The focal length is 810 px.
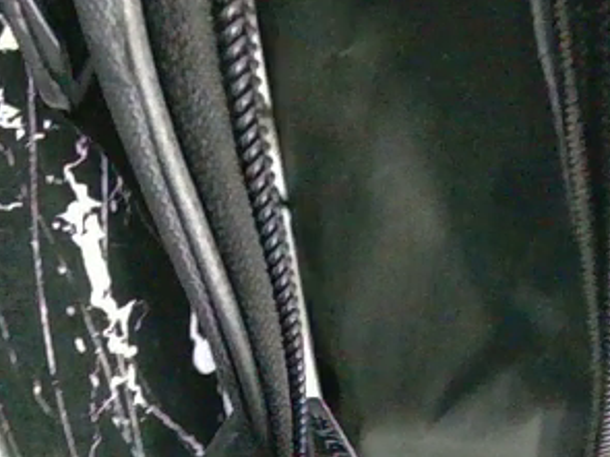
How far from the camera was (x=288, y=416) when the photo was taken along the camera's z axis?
103 millimetres

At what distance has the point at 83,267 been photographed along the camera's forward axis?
0.813 feet

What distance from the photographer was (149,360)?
0.884ft

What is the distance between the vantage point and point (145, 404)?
0.271 meters

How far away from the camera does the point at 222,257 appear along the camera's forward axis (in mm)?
96

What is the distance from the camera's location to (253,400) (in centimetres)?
10.2

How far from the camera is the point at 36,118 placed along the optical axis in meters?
0.230
